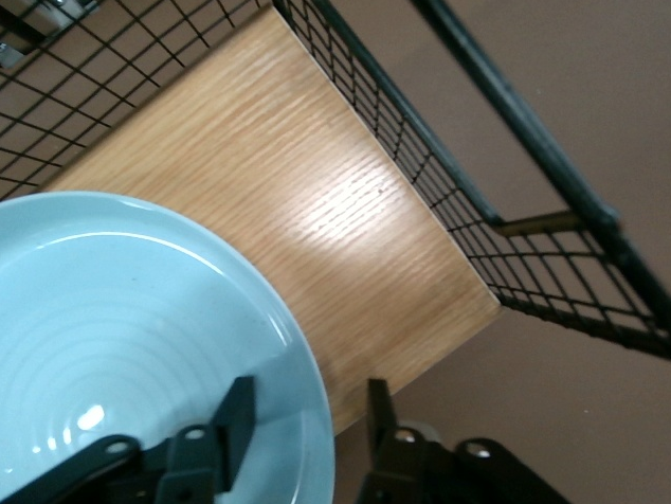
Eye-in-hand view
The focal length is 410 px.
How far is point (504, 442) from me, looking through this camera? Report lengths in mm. Roughly 310 millimeters from the viewpoint.
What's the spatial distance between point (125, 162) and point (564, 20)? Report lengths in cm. Roughly 32.8 centimeters.
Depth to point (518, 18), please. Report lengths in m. It's 0.310 meters away.
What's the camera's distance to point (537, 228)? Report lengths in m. Estimated at 0.088 meters.
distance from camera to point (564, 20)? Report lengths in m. The camera is 0.308 meters from point (564, 20).
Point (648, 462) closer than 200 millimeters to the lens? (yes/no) no
